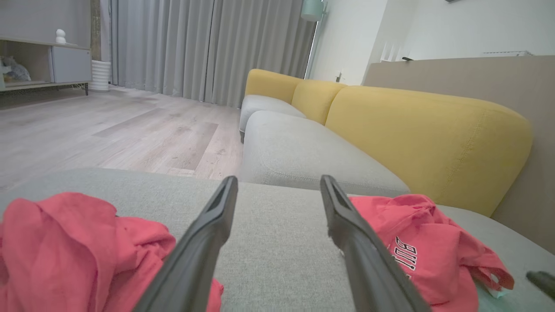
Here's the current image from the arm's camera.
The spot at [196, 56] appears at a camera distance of 314.4 cm.
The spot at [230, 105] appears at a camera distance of 348.0 cm.
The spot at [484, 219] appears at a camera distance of 56.5 cm.
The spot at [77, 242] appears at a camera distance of 13.4 cm.
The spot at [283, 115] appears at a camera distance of 143.8 cm.
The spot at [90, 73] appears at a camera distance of 215.0 cm.
